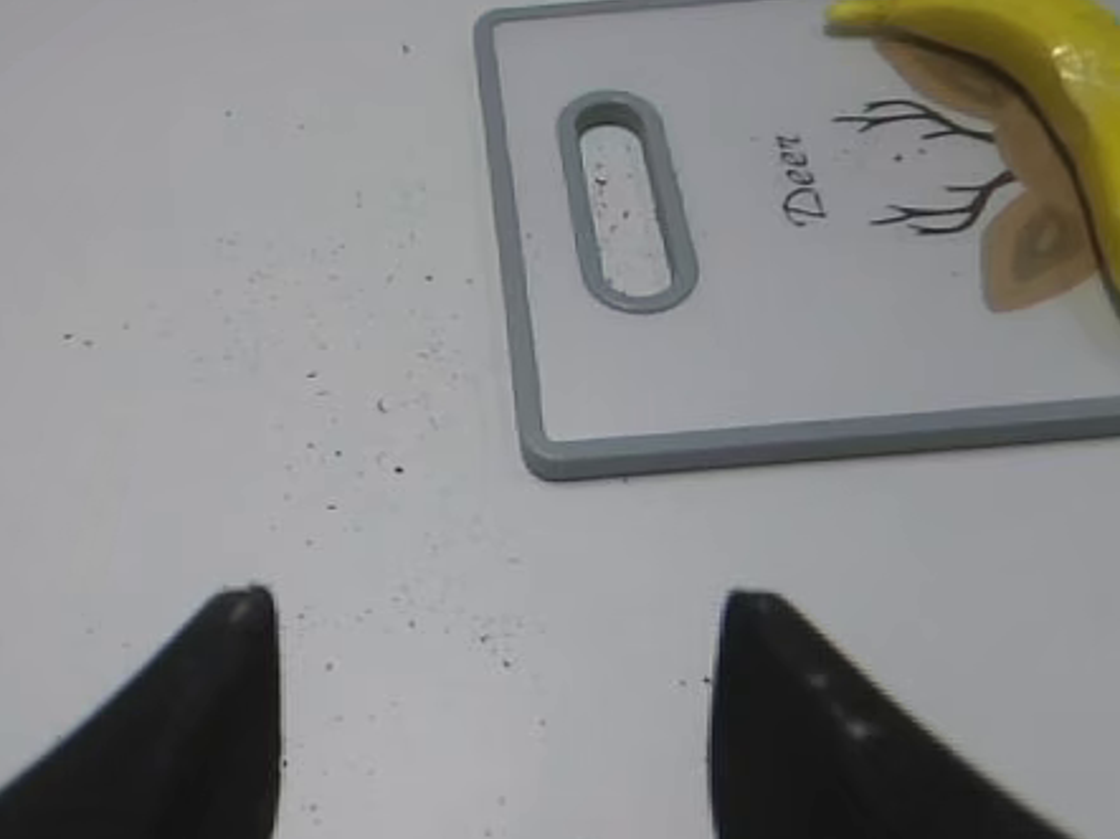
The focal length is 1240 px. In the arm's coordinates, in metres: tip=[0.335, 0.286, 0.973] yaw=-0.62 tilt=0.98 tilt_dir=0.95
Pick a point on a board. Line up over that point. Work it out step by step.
Board: pixel (543, 290)
Where the gripper would land: below the image
Error right in the image ≈ 0.022 m
Error up in the image ≈ 0.220 m
Image right, in the arm's axes = (cos(yaw), sin(yaw)) = (cos(-0.62), sin(-0.62)) = (0.814, -0.581)
Image up, in the arm's axes = (-sin(yaw), cos(yaw)) = (0.581, 0.814)
Move = error right · image right + error up · image up = 0.022 · (0.814, -0.581) + 0.220 · (0.581, 0.814) = (0.146, 0.166) m
Target = tip + move = (0.335, 0.286) + (0.146, 0.166) = (0.481, 0.452) m
Distance to move = √(0.146² + 0.166²) = 0.221 m
Lined up to begin with (within 0.02 m)? 0.221 ≥ 0.02, so no
